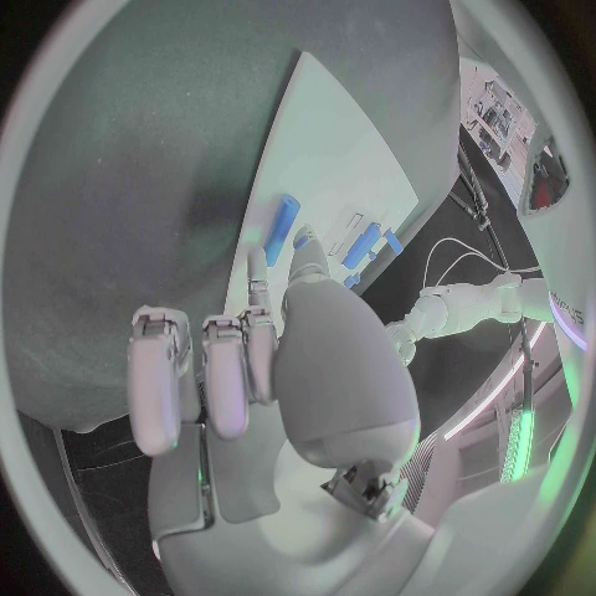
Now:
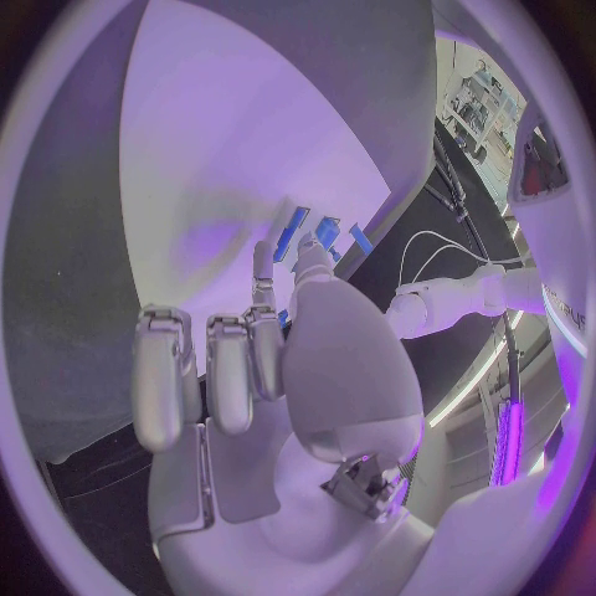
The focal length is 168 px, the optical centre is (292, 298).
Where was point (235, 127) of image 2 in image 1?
[330, 154]
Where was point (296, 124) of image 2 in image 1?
[362, 154]
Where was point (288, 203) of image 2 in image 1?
[348, 207]
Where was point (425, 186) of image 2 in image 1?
[450, 194]
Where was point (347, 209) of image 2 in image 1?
[381, 213]
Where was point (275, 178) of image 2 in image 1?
[344, 189]
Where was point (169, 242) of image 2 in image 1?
[271, 225]
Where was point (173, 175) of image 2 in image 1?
[290, 179]
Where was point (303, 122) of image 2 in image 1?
[367, 152]
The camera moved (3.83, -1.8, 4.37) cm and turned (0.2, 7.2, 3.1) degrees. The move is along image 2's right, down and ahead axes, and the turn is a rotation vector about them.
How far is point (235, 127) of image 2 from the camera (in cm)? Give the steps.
In image 1: (330, 154)
Lens distortion: too large to triangulate
Estimated depth ≈ 6.3 cm
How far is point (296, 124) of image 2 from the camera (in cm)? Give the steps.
In image 1: (362, 154)
Lens distortion: too large to triangulate
Estimated depth ≈ 8.2 cm
